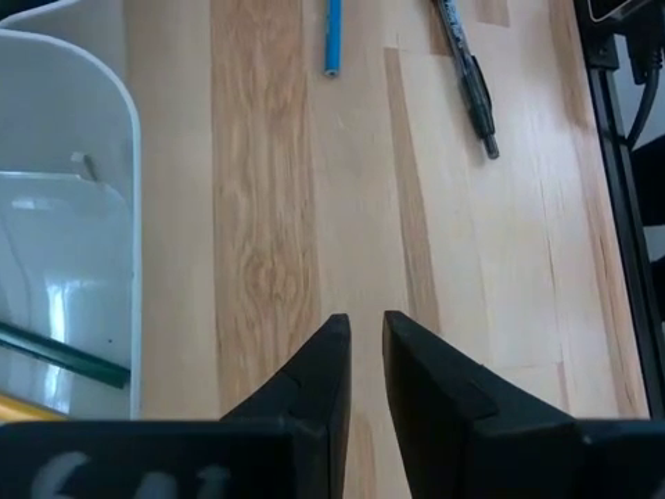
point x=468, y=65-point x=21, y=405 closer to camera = point x=21, y=405
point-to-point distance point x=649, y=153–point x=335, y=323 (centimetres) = 95.9
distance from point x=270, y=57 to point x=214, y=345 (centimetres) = 14.0
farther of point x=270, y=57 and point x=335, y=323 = point x=270, y=57
